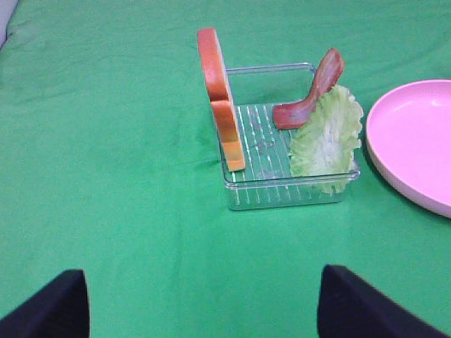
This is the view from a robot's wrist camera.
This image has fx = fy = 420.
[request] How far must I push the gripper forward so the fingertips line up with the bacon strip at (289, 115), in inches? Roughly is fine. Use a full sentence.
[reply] Ignoring sideways offset, the bacon strip at (289, 115) is ahead of the fingertips along the gripper's axis by 17 inches.
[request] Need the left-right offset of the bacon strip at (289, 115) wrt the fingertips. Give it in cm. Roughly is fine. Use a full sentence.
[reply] Compared with the fingertips, the bacon strip at (289, 115) sits off to the side by 12 centimetres right.
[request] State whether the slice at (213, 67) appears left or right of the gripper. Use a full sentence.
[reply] With respect to the fingers, the slice at (213, 67) is located on the right.
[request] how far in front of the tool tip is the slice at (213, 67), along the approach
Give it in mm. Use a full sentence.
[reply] To be level with the slice at (213, 67), the gripper must still advance 263 millimetres.
